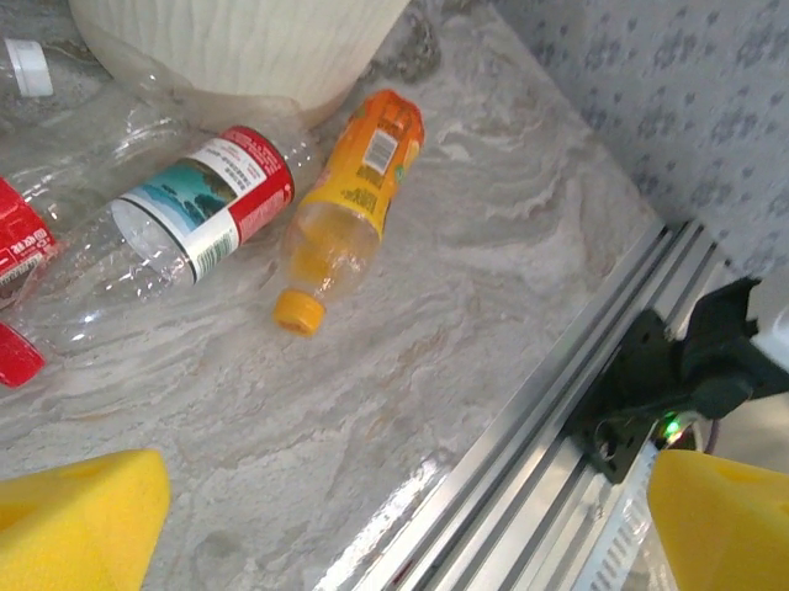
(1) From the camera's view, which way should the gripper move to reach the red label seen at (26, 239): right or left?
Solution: left
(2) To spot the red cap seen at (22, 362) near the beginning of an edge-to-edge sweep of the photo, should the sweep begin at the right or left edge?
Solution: left
